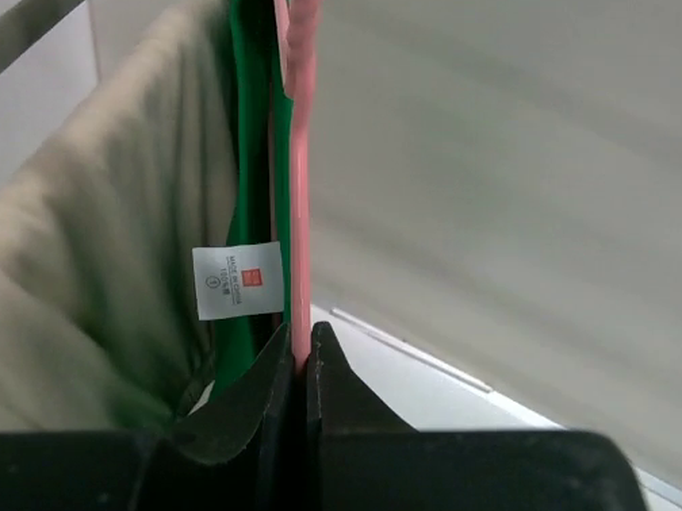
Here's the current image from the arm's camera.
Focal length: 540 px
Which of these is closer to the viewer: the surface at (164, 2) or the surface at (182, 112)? the surface at (182, 112)
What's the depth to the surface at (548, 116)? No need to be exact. 49 cm
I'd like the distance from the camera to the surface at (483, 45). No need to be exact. 47 cm
